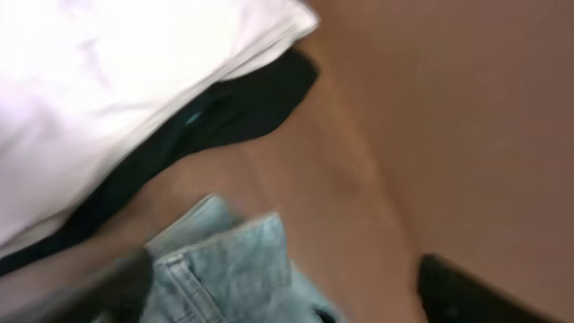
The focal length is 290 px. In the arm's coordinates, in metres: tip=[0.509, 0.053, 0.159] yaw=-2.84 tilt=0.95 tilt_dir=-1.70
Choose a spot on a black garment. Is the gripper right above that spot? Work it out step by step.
Black garment: at (232, 107)
Where the gripper would land: (177, 270)
Error right in the image: about 0.024 m
Error up in the image: about 0.145 m
Image right, in the arm's axes = (cos(yaw), sin(yaw)) = (cos(-2.84), sin(-2.84)) = (-0.955, -0.297)
Image up, in the arm's axes = (-sin(yaw), cos(yaw)) = (0.297, -0.955)
Move = error right * image right + error up * image up = 0.024 * (-0.955, -0.297) + 0.145 * (0.297, -0.955) = (0.020, -0.146) m
Goal = tip + move = (0.509, 0.053) + (0.020, -0.146) = (0.529, -0.093) m
Distance to move = sqrt(0.020^2 + (-0.146)^2) = 0.147 m
Lined up (within 0.02 m)? 0.147 >= 0.02, so no
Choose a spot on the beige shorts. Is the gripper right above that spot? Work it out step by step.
Beige shorts: at (117, 73)
Where the gripper would land: (177, 270)
Error right in the image: about -0.069 m
Error up in the image: about 0.124 m
Image right, in the arm's axes = (cos(yaw), sin(yaw)) = (cos(-2.84), sin(-2.84)) = (-0.955, -0.297)
Image up, in the arm's axes = (-sin(yaw), cos(yaw)) = (0.297, -0.955)
Move = error right * image right + error up * image up = -0.069 * (-0.955, -0.297) + 0.124 * (0.297, -0.955) = (0.103, -0.098) m
Goal = tip + move = (0.509, 0.053) + (0.103, -0.098) = (0.612, -0.045) m
Distance to move = sqrt(0.103^2 + (-0.098)^2) = 0.142 m
Lined up (within 0.02 m)? 0.142 >= 0.02, so no
